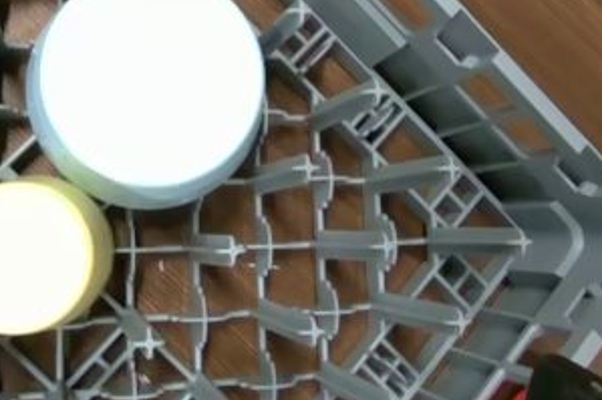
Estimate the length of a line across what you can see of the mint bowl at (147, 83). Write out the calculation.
Real size ≈ 10.4 cm
Edges: (64, 4), (232, 171)
Size in the image = √((232 - 64)² + (171 - 4)²) = 237 px
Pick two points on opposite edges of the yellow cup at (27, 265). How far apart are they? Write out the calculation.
Real size ≈ 5.7 cm
Edges: (9, 182), (41, 329)
Size in the image = √((41 - 9)² + (329 - 182)²) = 150 px
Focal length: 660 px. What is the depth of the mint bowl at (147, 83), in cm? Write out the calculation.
Depth = focal length · real size / size in the image = 660 · 10.4 / 237 = 29.0 cm
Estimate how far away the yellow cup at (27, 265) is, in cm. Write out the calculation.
Depth = focal length · real size / size in the image = 660 · 5.7 / 150 = 25.1 cm
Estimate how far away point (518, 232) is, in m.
0.372
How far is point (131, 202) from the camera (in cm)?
29.7
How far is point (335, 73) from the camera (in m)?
0.405
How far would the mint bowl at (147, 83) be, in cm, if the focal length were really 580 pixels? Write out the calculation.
Depth = focal length · real size / size in the image = 580 · 10.4 / 237 = 25.5 cm
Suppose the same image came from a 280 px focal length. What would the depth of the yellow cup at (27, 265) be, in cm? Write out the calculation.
Depth = focal length · real size / size in the image = 280 · 5.7 / 150 = 10.6 cm
